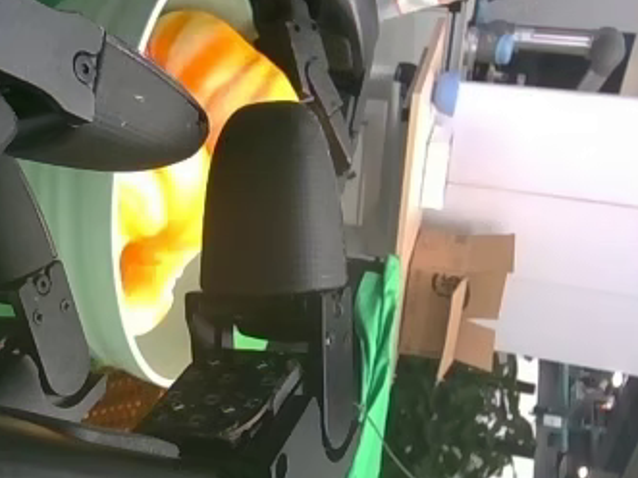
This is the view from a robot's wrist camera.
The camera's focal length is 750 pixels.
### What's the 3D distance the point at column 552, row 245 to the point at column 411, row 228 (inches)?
About 22.5 inches, straight-line.

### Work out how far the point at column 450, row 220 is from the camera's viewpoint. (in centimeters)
255.9 centimeters or so.

